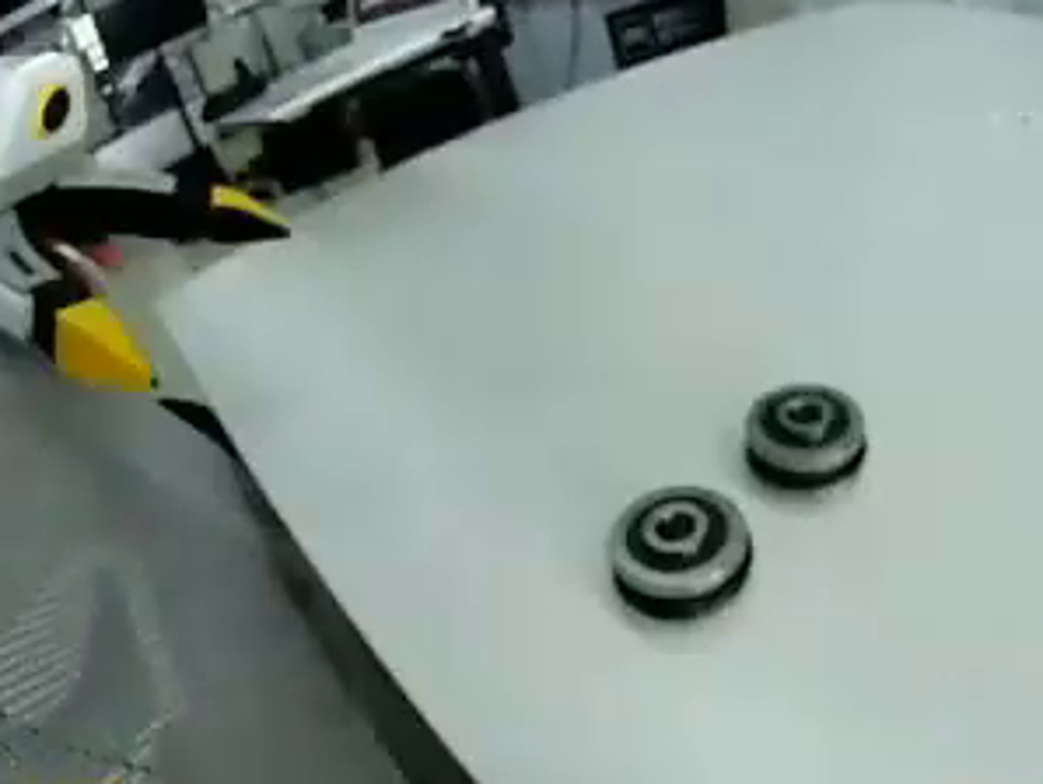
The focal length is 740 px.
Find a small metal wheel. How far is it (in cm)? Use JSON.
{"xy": [677, 540], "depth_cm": 21.9}
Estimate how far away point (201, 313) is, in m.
0.575
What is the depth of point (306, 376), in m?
0.409
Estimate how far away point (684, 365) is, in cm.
31.2
